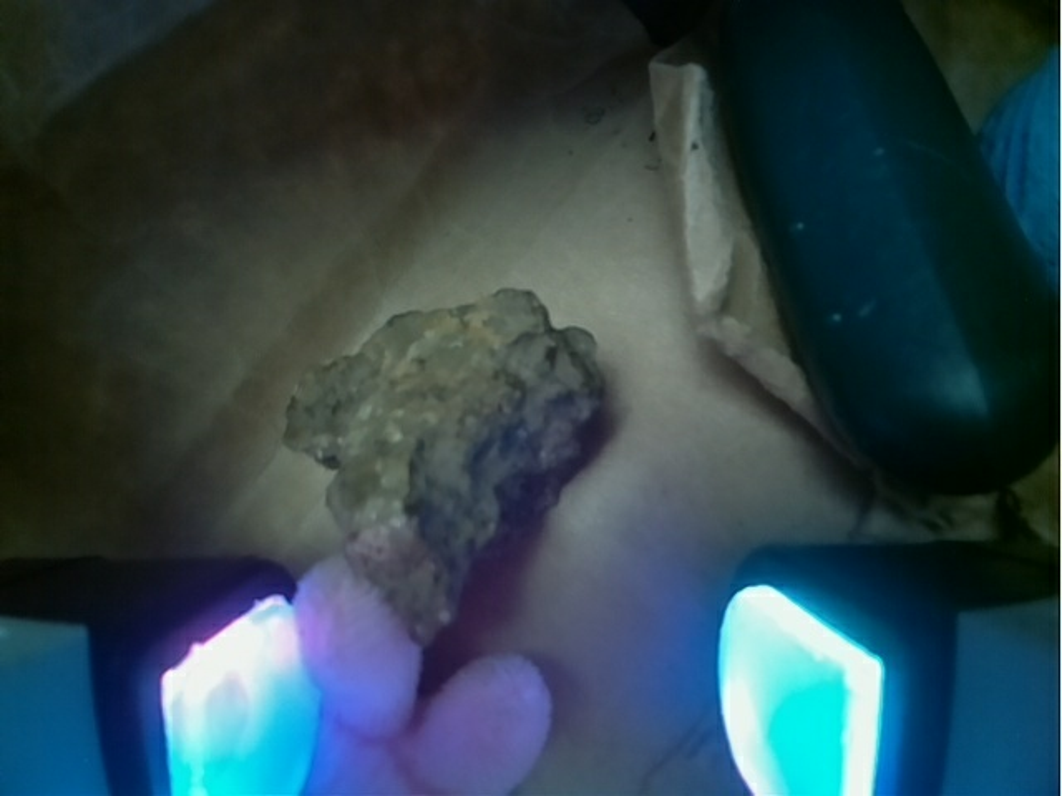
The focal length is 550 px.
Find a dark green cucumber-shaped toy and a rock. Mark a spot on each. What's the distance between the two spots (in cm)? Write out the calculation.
Dark green cucumber-shaped toy: at (916, 297), depth ~ 5.3 cm
Rock: at (452, 427), depth ~ 5.5 cm
Offset across the image ~ 4.9 cm
Depth offset = 5.5 - 5.3 = 0.2 cm
Total distance = sqrt(offset across the image**2 + depth offset**2) = sqrt(4.9**2 + 0.2**2) = 4.9 cm
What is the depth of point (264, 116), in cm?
7.2
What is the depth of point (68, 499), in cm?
7.4
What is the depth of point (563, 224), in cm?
8.9
